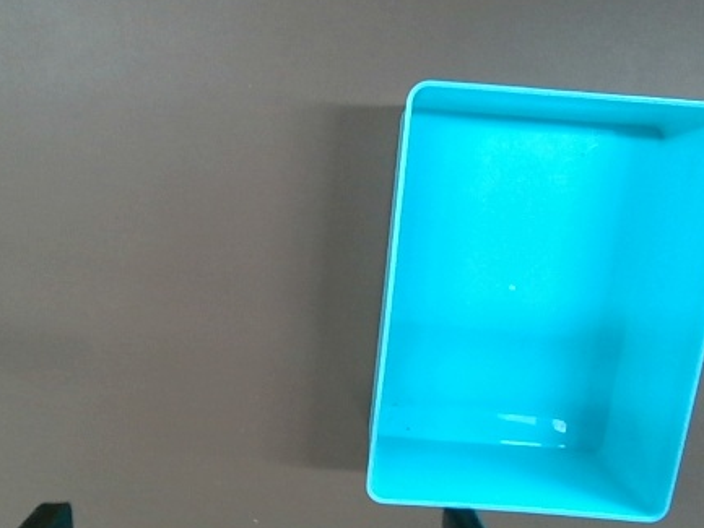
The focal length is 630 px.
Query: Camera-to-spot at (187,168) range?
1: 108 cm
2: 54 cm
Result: 2
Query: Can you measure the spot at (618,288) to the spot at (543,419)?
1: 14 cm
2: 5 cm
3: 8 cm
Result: 1
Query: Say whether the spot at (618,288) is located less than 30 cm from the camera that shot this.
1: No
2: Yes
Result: 1
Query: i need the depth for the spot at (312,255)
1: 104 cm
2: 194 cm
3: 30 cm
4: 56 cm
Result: 4
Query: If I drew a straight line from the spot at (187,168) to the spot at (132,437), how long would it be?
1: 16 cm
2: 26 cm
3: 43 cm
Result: 2
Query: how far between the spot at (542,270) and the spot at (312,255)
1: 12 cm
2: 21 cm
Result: 2
